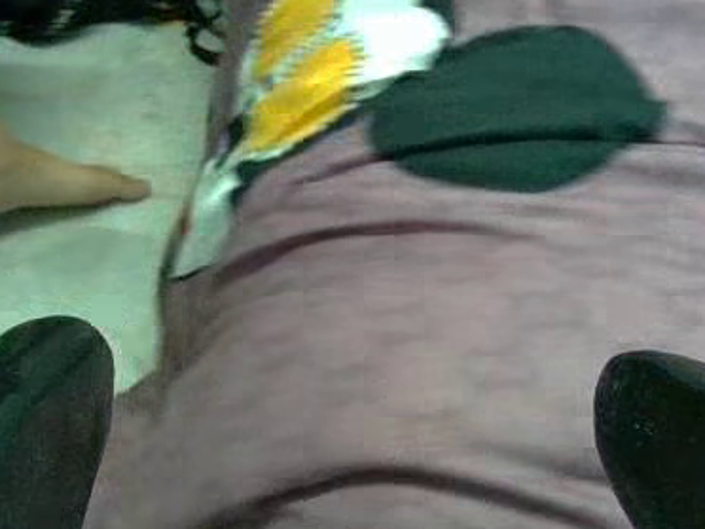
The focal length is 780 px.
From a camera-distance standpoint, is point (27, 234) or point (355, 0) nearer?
point (355, 0)

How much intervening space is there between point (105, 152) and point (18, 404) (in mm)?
896

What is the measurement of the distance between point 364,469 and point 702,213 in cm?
11.3

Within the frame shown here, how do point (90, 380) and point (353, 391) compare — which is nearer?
point (90, 380)

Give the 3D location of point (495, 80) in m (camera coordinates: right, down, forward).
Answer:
(0.046, -0.059, 0.259)

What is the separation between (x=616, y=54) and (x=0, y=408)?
24.9 cm

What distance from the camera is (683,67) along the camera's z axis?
0.264m

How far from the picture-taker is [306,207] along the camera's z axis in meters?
0.244

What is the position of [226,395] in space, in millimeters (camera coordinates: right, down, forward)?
(-35, 36, 206)

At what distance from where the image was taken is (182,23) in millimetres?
1118

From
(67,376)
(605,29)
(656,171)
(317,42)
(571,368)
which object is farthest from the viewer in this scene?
(317,42)

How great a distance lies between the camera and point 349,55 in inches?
11.90

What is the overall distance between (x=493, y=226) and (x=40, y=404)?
0.141 m

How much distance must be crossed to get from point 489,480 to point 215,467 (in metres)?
0.080

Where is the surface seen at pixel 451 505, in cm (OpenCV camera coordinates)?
(2.0, 4.8, 15.2)

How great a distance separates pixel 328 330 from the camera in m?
0.191

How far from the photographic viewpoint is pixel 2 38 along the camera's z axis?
104.8cm

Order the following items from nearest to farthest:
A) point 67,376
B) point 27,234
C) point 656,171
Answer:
point 67,376, point 656,171, point 27,234

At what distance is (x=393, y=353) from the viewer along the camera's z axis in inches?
6.90

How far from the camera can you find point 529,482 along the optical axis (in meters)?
0.149

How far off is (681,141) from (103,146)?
31.40 inches

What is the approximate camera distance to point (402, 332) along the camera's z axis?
0.178m

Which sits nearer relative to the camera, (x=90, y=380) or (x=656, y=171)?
(x=90, y=380)
